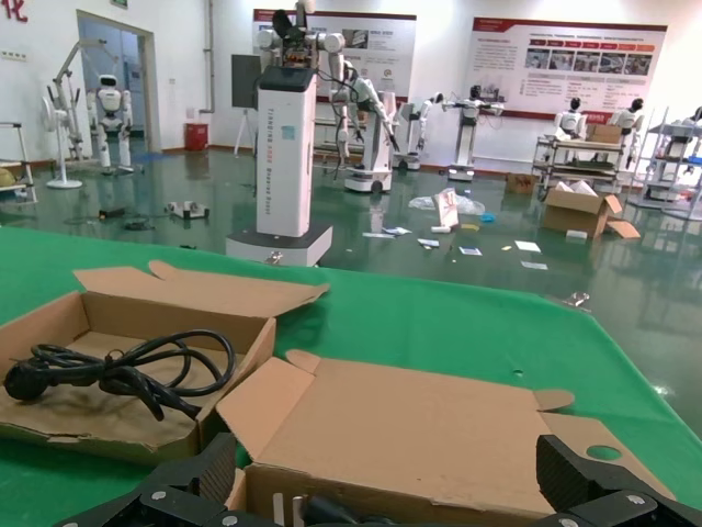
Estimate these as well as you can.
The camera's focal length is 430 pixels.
Prompt: How far back from the lens is the spot at pixel column 231, row 228? Measure in metres. Leave out the unit.
Response: 3.87

Prompt: Now find how far the spot at pixel column 231, row 228 is from the spot at pixel column 189, row 234. Measure in metres. Leave out the unit.
Response: 0.39

Prompt: How far into the scene is the spot at pixel column 579, row 357, counting from the camera? Measure in metres. Leave out the unit.
Response: 0.56

Prompt: What's the straight distance from the spot at pixel column 389, row 336 over to the spot at pixel column 579, row 357? Measure in metres. Leave out the unit.
Response: 0.25

Prompt: delta depth the spot at pixel column 94, row 22 vs the spot at pixel column 352, row 268? Measure in metres. Leave out the unit.
Response: 2.36

Prompt: Estimate the true distance between the spot at pixel column 381, row 154 and the spot at pixel column 352, row 268. Measure in metres. Leave out the unit.
Response: 2.73

